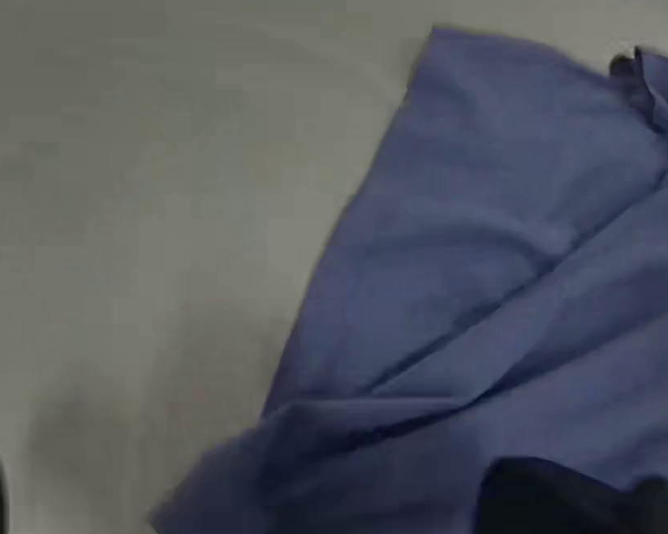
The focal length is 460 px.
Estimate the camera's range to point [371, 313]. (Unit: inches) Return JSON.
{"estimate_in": 8.1}
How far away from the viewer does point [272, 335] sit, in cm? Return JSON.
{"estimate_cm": 19.3}
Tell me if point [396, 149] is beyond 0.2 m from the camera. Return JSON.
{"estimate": true}
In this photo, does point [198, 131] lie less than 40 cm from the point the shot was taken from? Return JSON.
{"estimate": true}
